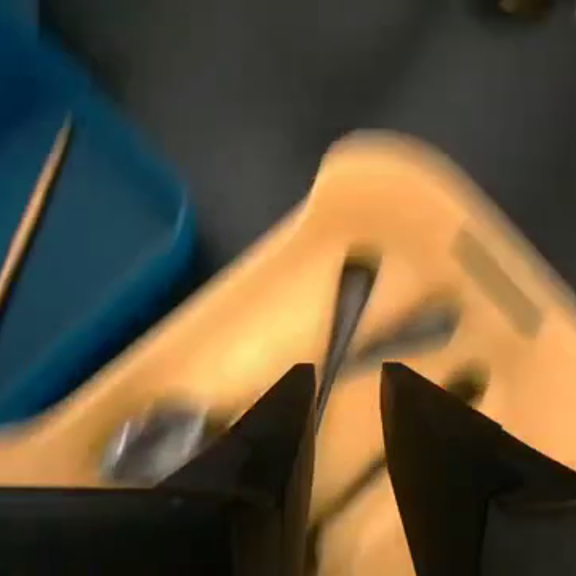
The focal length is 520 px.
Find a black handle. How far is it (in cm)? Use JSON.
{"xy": [344, 312], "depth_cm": 23.5}
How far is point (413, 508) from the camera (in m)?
0.08
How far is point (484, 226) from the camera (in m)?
0.18
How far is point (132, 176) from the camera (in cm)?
25.5
